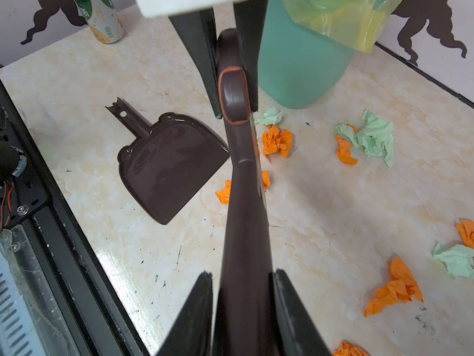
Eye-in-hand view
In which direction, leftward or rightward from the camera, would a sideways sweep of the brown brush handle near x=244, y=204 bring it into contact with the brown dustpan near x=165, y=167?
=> leftward
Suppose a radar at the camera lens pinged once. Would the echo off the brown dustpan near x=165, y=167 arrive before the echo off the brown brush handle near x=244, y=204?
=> no
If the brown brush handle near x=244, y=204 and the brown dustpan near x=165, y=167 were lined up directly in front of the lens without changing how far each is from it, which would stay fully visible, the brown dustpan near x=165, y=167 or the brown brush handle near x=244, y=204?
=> the brown brush handle
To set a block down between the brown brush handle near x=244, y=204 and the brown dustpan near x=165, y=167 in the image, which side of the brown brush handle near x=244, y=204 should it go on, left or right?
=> left
